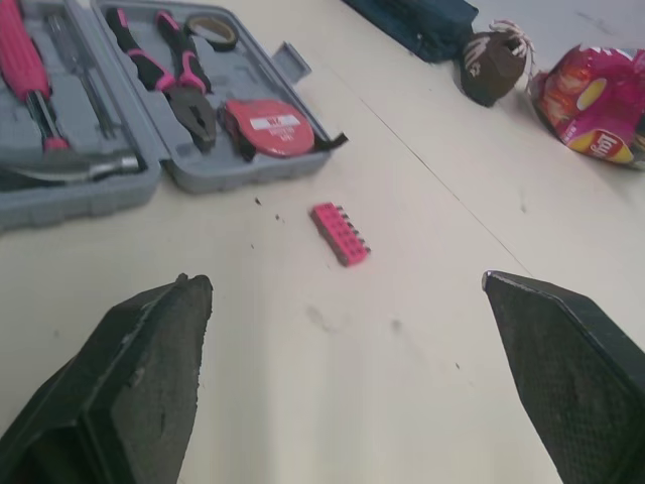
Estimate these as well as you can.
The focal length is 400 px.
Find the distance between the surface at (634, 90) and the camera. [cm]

44.0 centimeters.

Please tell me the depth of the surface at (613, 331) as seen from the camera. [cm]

6.3 centimeters.

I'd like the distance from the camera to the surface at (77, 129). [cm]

22.7 centimeters.

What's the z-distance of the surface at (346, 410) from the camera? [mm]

199 millimeters.

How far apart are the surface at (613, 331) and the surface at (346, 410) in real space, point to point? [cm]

15.7 centimeters.

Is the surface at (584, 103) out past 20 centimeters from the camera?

Yes.

